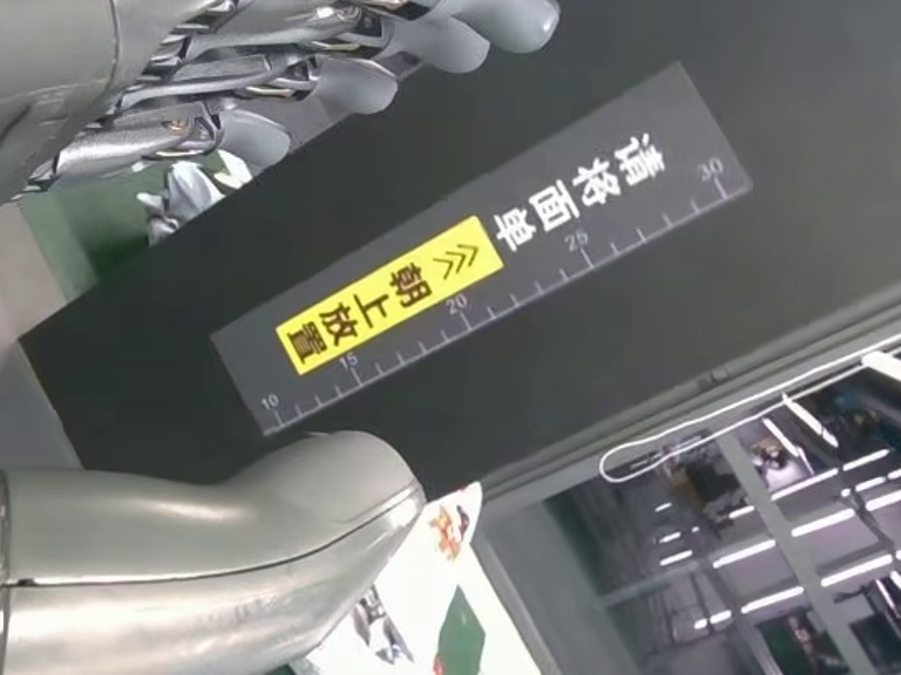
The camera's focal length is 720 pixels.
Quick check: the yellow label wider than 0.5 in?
Yes.
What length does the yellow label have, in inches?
Around 3.8 in.
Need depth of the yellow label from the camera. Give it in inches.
Around 11.0 in.
